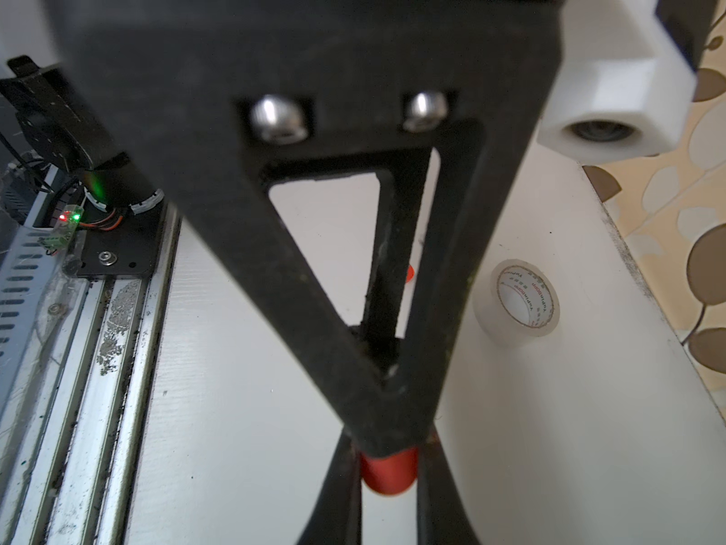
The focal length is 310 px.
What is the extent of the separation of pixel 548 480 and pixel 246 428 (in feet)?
1.04

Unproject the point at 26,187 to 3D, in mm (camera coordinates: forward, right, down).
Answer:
(322, -320, -76)

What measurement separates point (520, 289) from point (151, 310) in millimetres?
427

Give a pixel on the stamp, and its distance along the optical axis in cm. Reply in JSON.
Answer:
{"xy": [388, 478], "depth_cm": 7.3}

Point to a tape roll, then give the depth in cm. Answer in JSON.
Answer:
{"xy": [524, 299], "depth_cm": 39.2}

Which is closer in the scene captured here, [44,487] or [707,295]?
[44,487]

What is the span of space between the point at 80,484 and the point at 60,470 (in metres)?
0.02

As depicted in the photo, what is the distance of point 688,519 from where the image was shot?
325mm

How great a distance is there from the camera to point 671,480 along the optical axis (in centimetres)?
34.2

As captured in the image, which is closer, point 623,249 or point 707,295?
point 707,295

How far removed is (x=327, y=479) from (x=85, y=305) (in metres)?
0.35

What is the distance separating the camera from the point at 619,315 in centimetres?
43.7

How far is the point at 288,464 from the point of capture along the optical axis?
0.29 meters

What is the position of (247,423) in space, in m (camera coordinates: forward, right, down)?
(0.295, -0.105, 0.130)

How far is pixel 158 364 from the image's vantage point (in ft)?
1.00

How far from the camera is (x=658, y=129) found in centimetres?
6.1

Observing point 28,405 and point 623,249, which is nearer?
point 28,405

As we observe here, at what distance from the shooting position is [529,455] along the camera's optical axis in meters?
0.33

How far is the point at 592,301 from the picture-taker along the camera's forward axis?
17.45 inches
